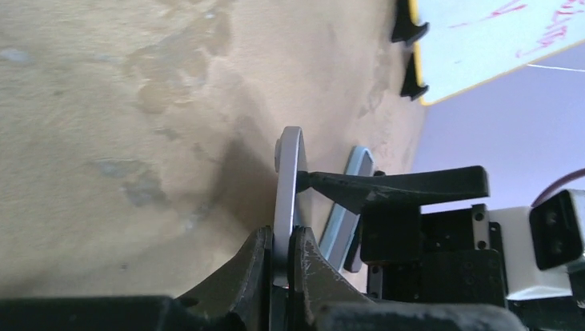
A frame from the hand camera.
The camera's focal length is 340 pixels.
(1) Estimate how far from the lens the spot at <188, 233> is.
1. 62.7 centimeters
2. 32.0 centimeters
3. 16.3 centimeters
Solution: 3.
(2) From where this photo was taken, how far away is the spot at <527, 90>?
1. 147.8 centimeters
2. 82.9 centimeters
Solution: 2.
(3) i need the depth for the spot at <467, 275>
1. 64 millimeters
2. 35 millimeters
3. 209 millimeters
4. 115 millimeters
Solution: 3.
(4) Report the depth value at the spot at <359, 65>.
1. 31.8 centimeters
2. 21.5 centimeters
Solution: 1.
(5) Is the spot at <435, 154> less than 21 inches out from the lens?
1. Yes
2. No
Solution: 2.
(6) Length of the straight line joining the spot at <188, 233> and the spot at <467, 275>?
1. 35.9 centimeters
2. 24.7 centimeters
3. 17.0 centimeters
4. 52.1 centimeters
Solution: 3.
